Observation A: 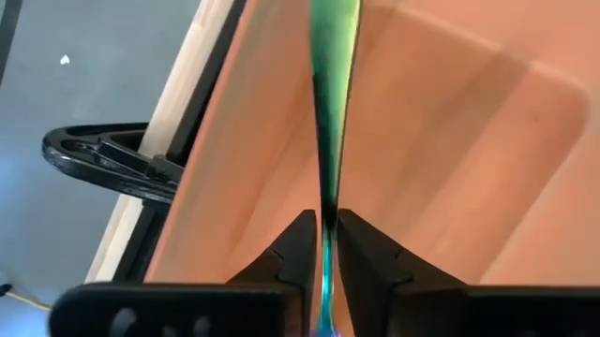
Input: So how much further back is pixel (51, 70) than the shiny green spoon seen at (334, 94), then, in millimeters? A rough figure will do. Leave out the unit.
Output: 756
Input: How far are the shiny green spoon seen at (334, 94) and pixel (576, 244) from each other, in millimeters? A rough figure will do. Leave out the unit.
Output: 127
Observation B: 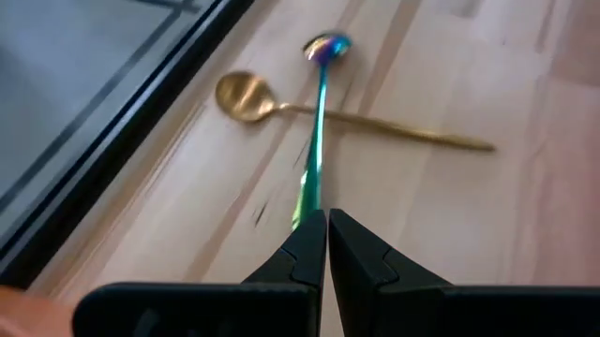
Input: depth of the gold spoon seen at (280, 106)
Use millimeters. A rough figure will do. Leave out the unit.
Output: 211
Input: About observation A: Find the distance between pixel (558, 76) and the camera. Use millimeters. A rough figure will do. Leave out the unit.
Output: 116
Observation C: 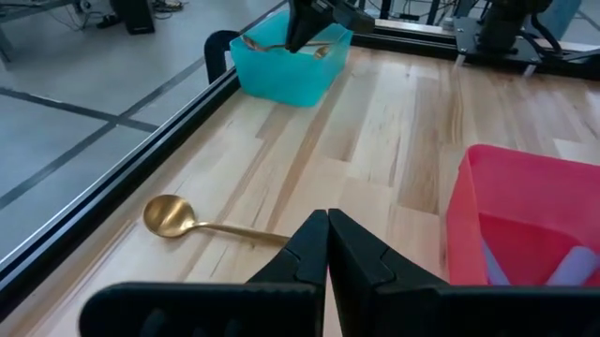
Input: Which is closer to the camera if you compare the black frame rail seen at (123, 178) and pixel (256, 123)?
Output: black frame rail seen at (123, 178)
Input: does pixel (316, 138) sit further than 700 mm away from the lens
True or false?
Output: false
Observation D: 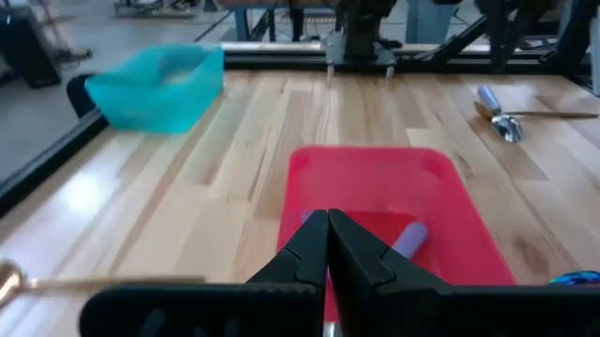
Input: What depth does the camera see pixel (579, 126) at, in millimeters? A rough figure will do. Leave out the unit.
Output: 403
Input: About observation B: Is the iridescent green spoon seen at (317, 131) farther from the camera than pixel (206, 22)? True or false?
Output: false
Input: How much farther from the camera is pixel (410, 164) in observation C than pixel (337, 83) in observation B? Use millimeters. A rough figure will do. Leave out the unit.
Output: 109
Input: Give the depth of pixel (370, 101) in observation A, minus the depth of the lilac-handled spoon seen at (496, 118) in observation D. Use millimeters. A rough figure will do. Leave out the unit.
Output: -272
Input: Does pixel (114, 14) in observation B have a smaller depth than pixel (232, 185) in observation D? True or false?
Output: false
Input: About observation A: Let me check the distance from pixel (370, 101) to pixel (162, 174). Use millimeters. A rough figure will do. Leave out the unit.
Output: 98
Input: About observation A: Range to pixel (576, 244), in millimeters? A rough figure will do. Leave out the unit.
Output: 125
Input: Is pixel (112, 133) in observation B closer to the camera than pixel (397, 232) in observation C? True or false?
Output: true
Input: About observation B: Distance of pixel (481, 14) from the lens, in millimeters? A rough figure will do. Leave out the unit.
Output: 227
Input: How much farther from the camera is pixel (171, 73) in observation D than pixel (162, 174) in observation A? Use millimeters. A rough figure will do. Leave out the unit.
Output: 400
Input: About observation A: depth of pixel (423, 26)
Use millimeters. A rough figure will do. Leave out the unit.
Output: 124
